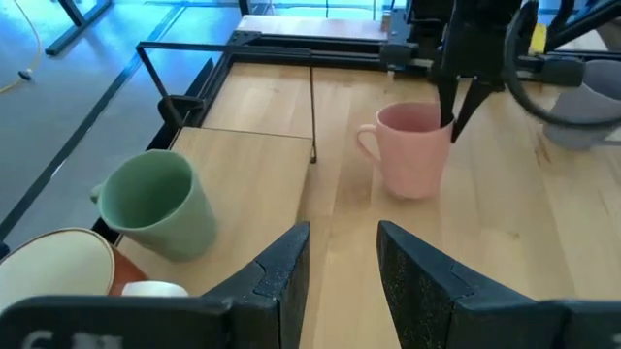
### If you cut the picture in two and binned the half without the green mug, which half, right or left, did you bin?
Right

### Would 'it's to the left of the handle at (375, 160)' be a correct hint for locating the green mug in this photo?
Yes

